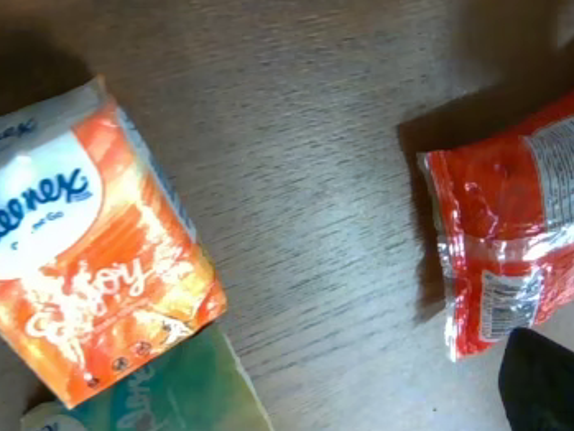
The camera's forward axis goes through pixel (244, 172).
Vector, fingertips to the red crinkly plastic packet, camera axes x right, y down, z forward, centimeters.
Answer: (11.3, -2.6, 9.0)
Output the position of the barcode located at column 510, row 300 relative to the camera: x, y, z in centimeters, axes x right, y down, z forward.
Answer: (10.6, 5.0, 21.0)
